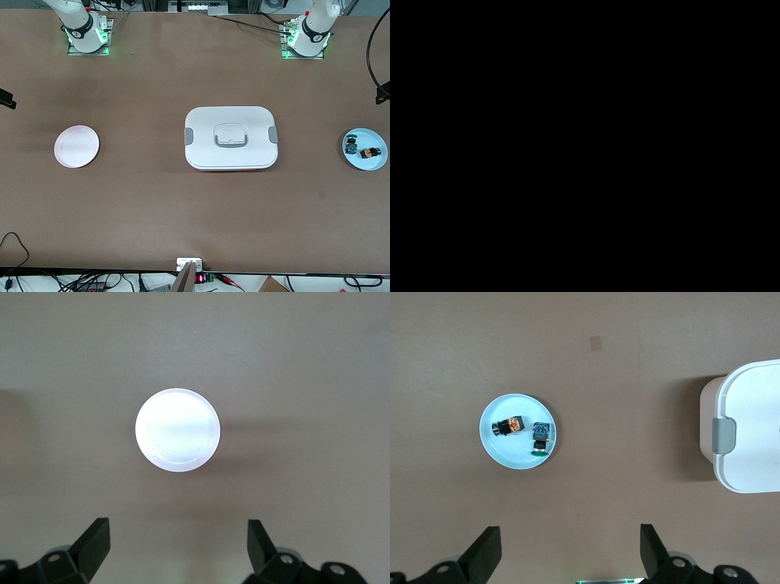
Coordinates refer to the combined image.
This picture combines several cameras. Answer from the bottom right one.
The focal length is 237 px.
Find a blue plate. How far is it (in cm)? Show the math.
Pixel: (494, 445)
Endpoints: (479, 431), (556, 431)
Apparent size = 556 - 479 = 77 px
Actual size: about 18.4 cm
Distance from the camera = focal length * actual size / apparent size = 237 * 18.4 / 77 = 56.6 cm
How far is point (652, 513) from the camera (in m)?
0.616
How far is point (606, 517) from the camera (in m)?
0.624
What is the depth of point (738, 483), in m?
0.426
